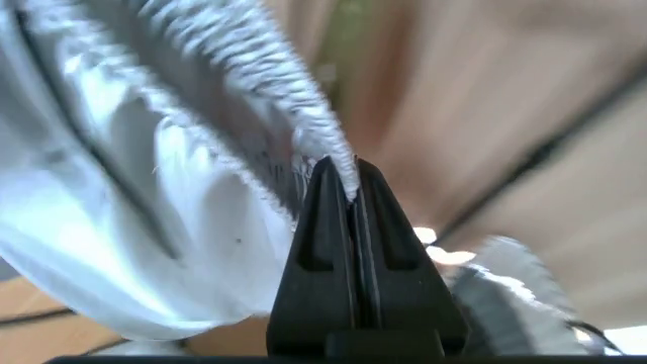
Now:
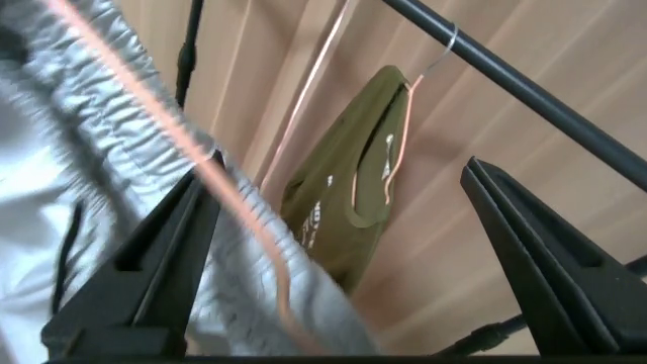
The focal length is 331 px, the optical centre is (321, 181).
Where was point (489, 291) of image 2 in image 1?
[533, 120]
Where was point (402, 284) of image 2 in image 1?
[437, 142]
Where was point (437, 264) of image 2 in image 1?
[470, 107]
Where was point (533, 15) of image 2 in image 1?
out of view
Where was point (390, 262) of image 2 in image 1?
[419, 121]
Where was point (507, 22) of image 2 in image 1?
out of view
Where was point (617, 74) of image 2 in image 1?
out of view
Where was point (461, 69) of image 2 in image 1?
out of view
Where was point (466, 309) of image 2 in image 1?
[510, 149]
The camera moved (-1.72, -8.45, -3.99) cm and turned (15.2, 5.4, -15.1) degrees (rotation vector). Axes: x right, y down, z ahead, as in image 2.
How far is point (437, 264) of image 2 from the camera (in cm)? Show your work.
Match in image 1: (470, 107)
Lens distortion: small
Corrected for the turn = (470, 107) rotated by (-15.2, -5.4, 15.1) degrees = (435, 231)
Shift in y = 231 - 264 = -33 px
Pixels from centre = 231 - 181 = 50 px
Depth = (focal length * move down - pixels from centre * move ahead) / shift = (331 * (-8.45) - 50 * (-3.99)) / (-33) = (-2796.95 - (-199.5)) / (-33) = -2597.45 / (-33) = 78.7 cm
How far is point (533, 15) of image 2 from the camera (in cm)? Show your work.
Match in image 1: out of view, so can't triangulate
Estimated depth ~ 43.8 cm
